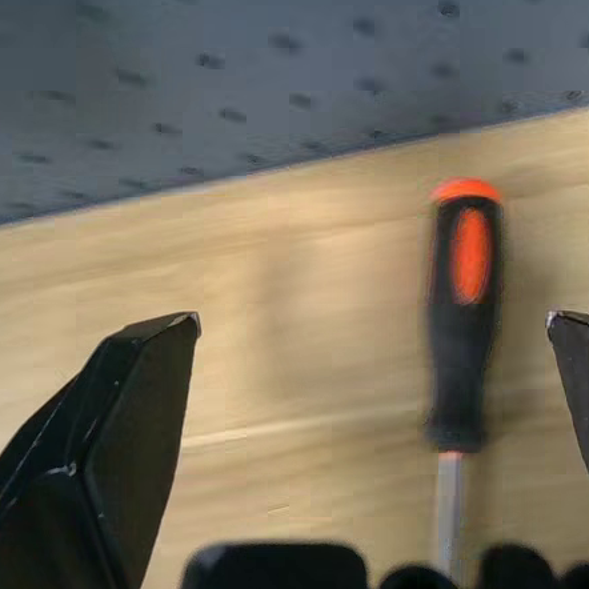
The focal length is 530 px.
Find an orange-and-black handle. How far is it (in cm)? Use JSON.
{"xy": [463, 292], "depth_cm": 16.0}
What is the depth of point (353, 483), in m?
0.170
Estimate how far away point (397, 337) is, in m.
0.184
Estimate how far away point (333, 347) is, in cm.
18.6
